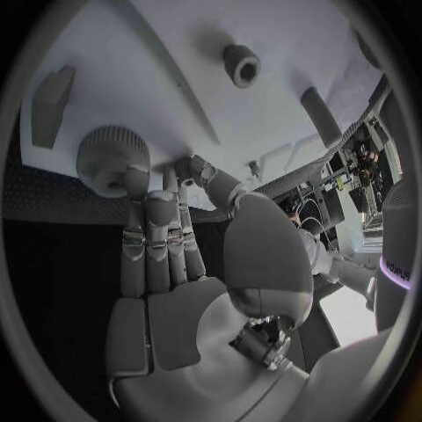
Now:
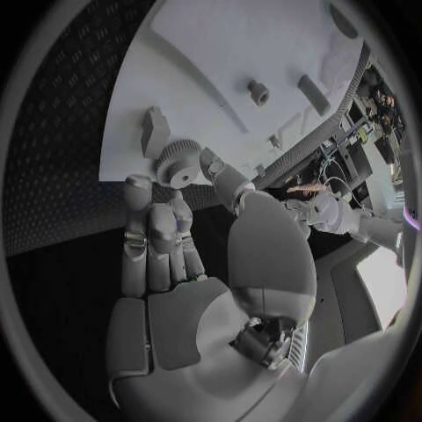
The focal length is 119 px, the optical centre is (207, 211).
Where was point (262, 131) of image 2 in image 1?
[241, 151]
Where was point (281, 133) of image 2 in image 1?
[264, 161]
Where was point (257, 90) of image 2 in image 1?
[235, 53]
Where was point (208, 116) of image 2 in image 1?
[156, 97]
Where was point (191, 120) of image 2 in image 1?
[126, 95]
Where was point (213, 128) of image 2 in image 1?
[164, 121]
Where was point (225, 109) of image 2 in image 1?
[185, 93]
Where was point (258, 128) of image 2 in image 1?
[235, 144]
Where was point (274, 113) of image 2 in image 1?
[261, 130]
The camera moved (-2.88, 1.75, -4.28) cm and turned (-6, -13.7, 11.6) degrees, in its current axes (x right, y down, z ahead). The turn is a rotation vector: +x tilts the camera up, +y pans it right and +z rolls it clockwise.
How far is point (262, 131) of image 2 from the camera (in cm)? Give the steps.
In image 1: (241, 151)
Lens distortion: too large to triangulate
Depth by eye ≈ 15.4 cm
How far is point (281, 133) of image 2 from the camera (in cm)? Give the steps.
In image 1: (264, 161)
Lens distortion: too large to triangulate
Depth by eye ≈ 17.3 cm
